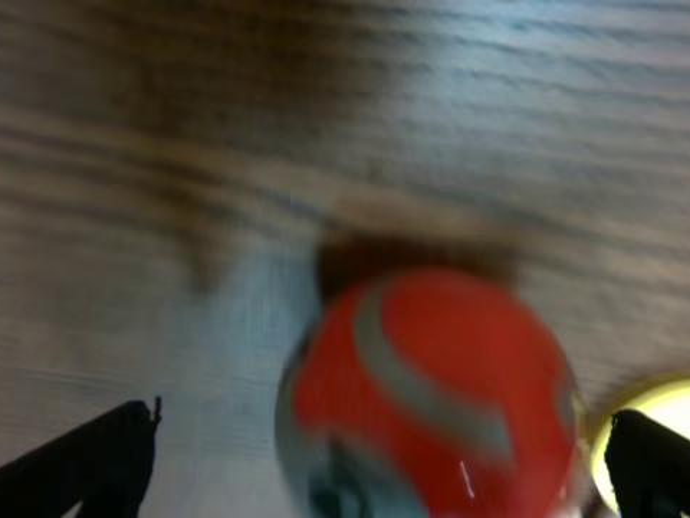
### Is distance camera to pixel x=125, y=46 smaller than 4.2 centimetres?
nope

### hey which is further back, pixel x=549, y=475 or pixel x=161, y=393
Pixel x=161, y=393 is farther.

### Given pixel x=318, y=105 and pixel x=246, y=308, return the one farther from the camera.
Pixel x=246, y=308 is the farther one.

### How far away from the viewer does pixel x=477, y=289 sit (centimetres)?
The depth is 8.4 centimetres.

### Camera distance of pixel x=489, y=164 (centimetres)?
9.8 centimetres or so.

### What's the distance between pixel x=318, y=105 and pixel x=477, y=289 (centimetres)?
They're about 4.8 centimetres apart.

